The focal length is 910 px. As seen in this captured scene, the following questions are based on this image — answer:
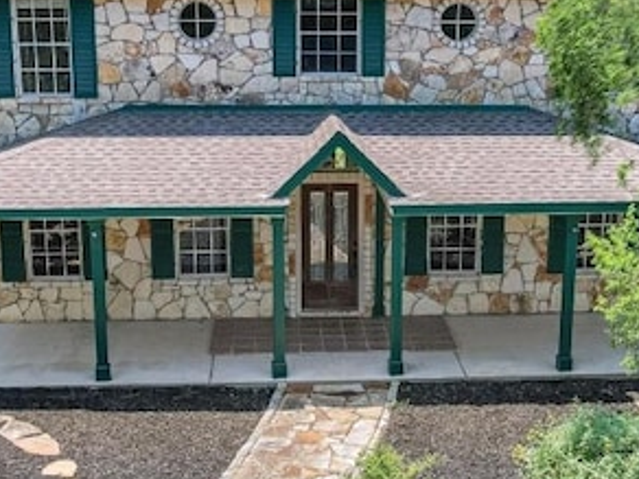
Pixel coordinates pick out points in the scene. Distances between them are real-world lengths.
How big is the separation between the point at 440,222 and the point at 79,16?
21.1ft

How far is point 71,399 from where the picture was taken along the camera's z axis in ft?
39.2

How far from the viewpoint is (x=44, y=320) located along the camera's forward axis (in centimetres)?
1480

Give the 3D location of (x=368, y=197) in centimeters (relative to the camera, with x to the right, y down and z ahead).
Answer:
(79, -67, 1439)

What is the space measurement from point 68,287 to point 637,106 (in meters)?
9.51

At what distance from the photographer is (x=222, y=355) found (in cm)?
1323

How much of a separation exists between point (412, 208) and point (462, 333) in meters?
2.91

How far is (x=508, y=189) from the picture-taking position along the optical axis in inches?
485

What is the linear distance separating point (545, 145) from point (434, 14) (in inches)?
107

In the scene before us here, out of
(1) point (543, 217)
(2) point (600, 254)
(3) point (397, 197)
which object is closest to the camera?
(2) point (600, 254)

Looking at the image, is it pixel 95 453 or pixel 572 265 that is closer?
pixel 95 453

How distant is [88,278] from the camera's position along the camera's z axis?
14702mm

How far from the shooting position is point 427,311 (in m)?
14.8

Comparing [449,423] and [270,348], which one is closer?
[449,423]

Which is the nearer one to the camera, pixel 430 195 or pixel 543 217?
pixel 430 195

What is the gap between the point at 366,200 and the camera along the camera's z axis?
1441cm

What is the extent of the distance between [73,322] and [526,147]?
759 cm

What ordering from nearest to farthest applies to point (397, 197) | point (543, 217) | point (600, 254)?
point (600, 254), point (397, 197), point (543, 217)

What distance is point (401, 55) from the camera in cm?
1411

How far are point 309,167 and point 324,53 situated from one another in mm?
3010

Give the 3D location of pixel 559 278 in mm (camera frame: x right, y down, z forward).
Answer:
(3942, 640, 14800)

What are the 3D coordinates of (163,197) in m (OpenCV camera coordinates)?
(-2.06, -0.56, 12.14)

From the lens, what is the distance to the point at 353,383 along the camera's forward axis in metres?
12.2
